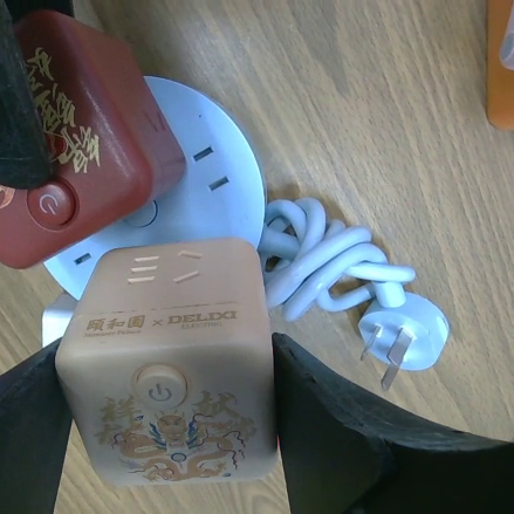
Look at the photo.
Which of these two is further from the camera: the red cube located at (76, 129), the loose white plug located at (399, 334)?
the loose white plug
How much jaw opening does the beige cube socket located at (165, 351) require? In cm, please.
5.4 centimetres
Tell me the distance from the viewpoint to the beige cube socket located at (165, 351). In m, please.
0.112 metres
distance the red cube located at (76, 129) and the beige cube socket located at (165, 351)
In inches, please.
2.5 inches
